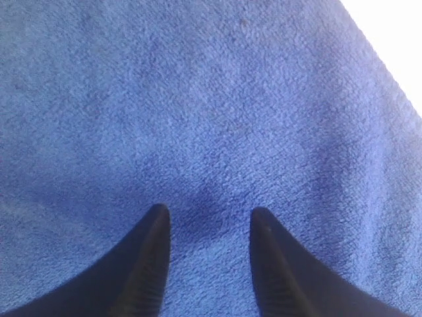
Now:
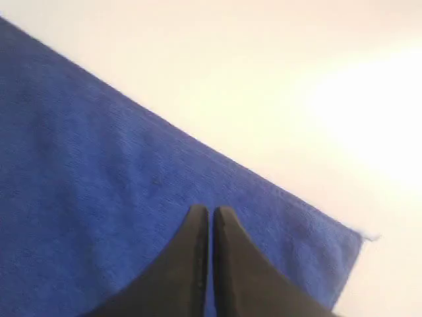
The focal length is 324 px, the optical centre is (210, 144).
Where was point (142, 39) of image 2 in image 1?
out of view
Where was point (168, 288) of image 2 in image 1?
on the gripper
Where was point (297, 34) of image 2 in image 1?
out of view
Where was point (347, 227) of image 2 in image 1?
out of view
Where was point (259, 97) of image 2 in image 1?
out of view
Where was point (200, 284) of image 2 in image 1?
on the gripper
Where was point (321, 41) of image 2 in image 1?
out of view
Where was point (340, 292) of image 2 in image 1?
out of view
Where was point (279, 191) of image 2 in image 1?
out of view
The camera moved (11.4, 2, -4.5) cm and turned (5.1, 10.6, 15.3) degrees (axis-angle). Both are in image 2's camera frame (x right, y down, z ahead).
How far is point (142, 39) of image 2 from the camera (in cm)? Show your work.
Same point in image 1: out of view, so can't triangulate
Depth by eye ≈ 20.3 cm
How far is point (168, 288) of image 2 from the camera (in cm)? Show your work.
Same point in image 1: it moves with the camera, so can't triangulate
Depth by eye ≈ 6.7 cm
